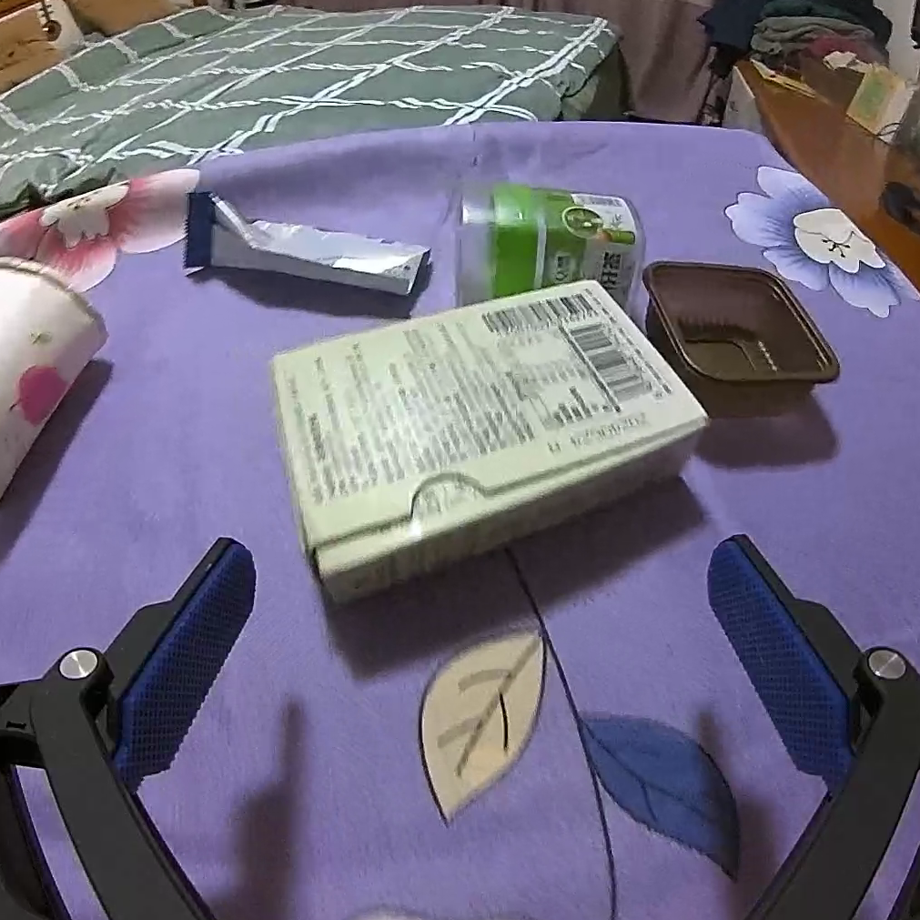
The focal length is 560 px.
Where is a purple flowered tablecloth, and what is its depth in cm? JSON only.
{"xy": [890, 521], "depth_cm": 16.2}
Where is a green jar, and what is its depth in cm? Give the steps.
Position in the image: (549, 244)
Opposite edges: (458, 242), (645, 248)
Size in the image = √((645 − 458)² + (248 − 242)²) = 187 px
Actual size ≈ 7.0 cm
Depth = focal length × actual size ÷ size in the image = 560 × 7.0 ÷ 187 = 21.0 cm
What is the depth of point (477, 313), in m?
0.181
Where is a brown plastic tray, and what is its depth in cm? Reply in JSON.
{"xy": [740, 335], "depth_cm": 22.4}
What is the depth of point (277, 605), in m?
0.143
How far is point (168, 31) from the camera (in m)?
1.656
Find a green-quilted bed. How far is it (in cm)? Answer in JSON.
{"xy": [298, 75], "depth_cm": 110.2}
